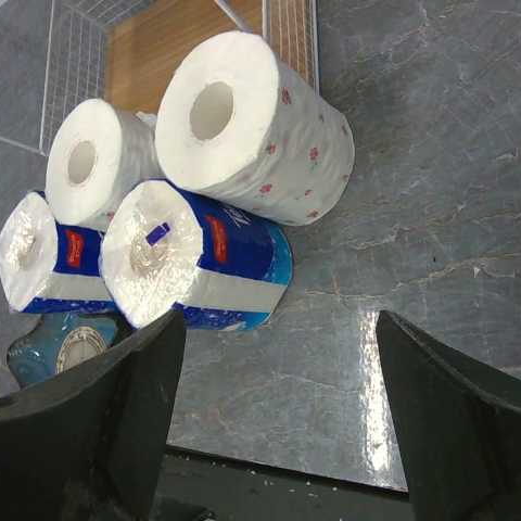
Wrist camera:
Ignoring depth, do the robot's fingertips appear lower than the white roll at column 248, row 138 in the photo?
Yes.
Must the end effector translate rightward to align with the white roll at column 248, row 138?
No.
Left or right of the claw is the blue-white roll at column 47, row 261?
Left.
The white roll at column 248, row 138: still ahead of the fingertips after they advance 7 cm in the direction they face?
Yes.
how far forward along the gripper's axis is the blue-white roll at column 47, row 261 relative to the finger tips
15.7 cm.
